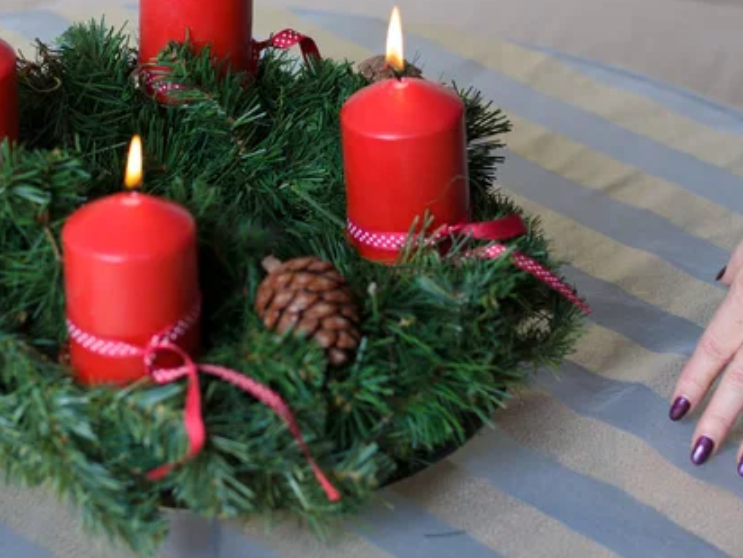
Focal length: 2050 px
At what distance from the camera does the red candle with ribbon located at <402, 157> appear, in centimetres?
97.6cm

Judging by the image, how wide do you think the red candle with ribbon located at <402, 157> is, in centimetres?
6.0cm

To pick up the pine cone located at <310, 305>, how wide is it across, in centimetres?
3.7cm

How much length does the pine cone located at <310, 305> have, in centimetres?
5.5cm

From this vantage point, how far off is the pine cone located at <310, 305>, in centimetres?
90.5cm

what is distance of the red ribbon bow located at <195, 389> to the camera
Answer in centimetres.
87.4cm

